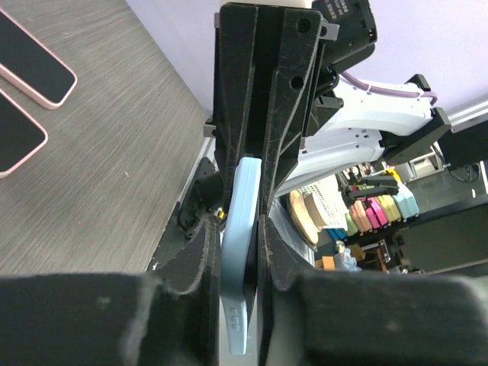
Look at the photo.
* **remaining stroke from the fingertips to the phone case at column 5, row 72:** 9 inches
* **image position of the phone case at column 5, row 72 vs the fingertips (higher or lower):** higher
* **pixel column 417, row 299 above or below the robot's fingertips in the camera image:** below
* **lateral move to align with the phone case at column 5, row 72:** 10 inches to the left
